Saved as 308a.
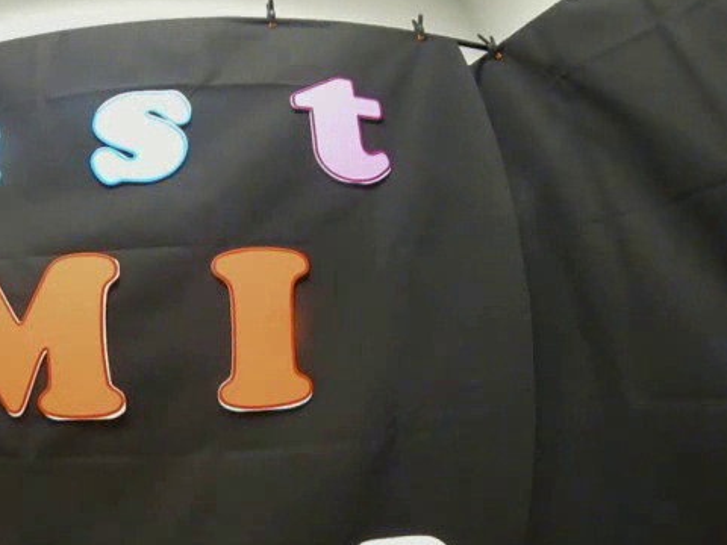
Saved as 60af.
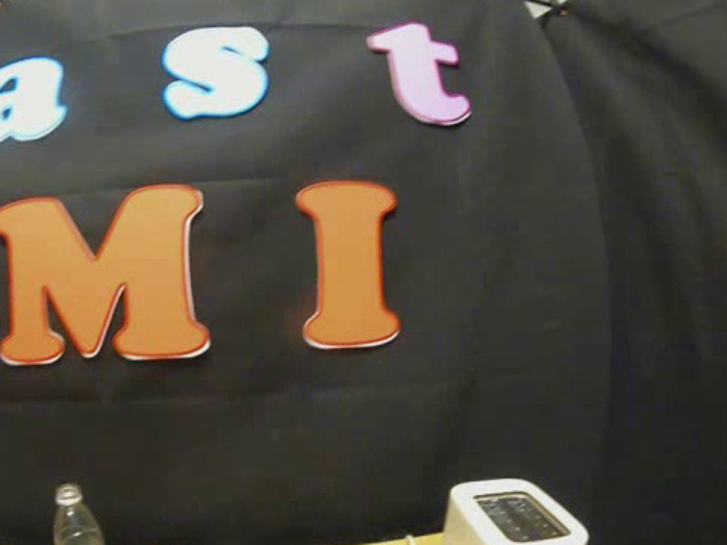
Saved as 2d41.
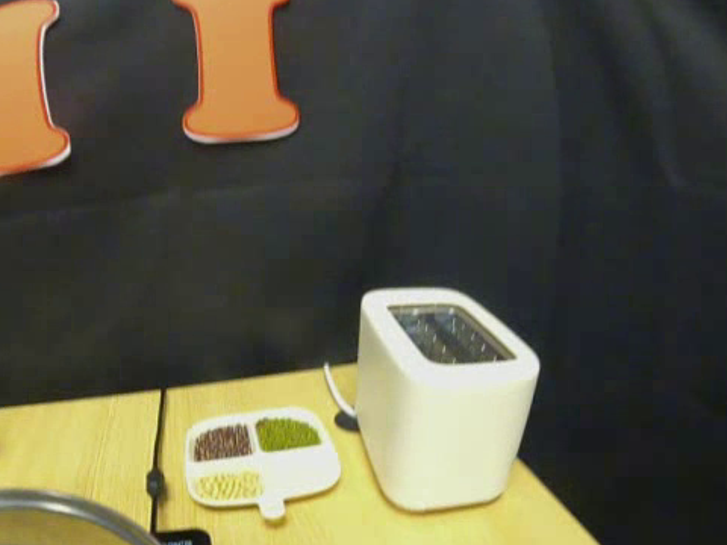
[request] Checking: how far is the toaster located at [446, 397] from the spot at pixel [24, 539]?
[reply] About 0.379 m
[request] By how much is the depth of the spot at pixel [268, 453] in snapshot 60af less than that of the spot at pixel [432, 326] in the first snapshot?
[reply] 0.179 m
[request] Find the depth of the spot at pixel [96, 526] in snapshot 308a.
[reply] About 0.632 m
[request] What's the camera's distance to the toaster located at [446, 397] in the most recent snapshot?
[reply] About 0.407 m
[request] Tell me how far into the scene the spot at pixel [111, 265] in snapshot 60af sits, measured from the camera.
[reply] About 0.714 m
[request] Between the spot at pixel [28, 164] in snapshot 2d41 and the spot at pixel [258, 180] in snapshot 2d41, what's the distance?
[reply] About 0.344 m
